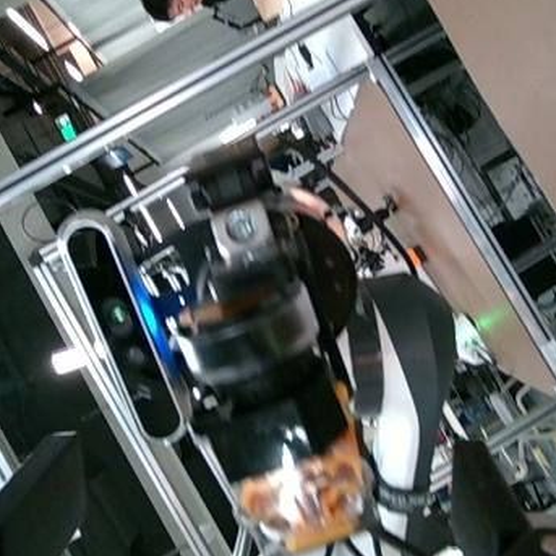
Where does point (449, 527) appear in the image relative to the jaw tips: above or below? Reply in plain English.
In the image, point (449, 527) is below the jaw tips.

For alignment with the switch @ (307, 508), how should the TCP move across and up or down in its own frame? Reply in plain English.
Slide 9 millimeters to the right and 61 millimeters down.

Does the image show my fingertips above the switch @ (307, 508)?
Yes.

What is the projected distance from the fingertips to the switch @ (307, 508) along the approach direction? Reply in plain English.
The switch @ (307, 508): 75 millimeters.

